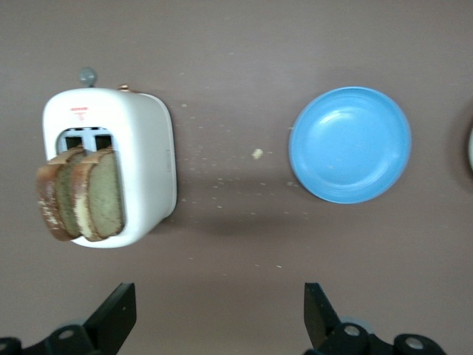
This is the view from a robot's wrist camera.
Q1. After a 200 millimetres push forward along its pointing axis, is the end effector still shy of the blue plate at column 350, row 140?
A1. yep

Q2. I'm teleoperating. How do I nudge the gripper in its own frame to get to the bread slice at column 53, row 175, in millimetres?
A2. left: 200 millimetres, up: 54 millimetres and forward: 163 millimetres

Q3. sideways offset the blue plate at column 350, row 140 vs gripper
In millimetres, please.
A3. right: 205 millimetres

